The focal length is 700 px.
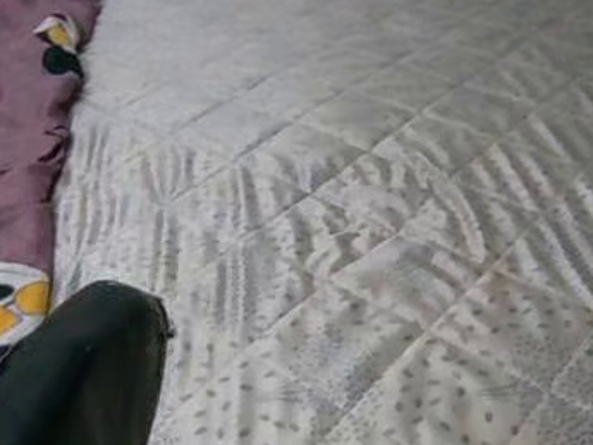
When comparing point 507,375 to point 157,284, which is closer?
point 507,375

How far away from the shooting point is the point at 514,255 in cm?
57.5

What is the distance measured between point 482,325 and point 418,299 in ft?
0.175

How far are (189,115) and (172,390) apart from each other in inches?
14.95

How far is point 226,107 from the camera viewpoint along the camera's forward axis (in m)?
0.794

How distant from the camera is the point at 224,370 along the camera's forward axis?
1.617ft

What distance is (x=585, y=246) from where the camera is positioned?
0.580 metres

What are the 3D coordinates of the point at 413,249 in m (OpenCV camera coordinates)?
(0.099, 0.024, 0.585)

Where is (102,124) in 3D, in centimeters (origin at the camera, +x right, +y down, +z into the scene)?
(-20.7, -10.4, 77.4)

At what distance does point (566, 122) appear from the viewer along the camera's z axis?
2.438 feet

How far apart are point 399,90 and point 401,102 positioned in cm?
2.8

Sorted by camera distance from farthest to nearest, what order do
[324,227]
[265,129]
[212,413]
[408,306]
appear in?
[265,129]
[324,227]
[408,306]
[212,413]

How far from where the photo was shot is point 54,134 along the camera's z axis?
730mm

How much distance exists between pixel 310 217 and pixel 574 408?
0.918 ft

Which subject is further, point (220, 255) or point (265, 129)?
point (265, 129)

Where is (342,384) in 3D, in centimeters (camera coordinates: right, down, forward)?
(3.3, 11.2, 47.7)

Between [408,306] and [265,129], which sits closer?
[408,306]

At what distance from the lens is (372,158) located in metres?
0.698

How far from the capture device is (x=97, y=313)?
0.083 metres

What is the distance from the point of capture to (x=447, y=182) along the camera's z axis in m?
0.661

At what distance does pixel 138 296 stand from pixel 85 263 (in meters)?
0.525

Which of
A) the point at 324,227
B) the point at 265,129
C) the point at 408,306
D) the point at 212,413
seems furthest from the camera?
the point at 265,129

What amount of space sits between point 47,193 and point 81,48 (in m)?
0.320
